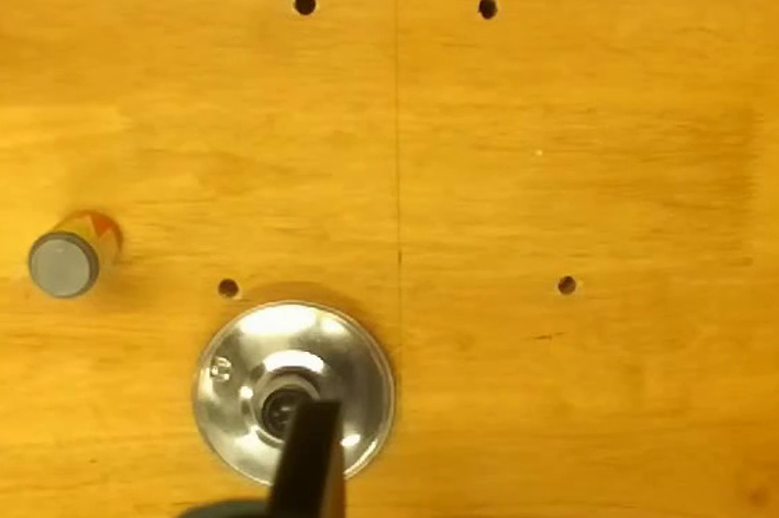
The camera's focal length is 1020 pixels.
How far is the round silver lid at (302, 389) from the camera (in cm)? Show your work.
True size ≈ 9.3 cm
Opposite edges: (194, 399), (392, 382)
Size in the image = √((392 − 194)² + (399 − 382)²) = 199 px
Depth = focal length × true size ÷ size in the image = 1020 × 9.3 ÷ 199 = 47.7 cm
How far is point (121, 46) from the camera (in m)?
0.444
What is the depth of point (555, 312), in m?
0.484
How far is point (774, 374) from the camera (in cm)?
49.8
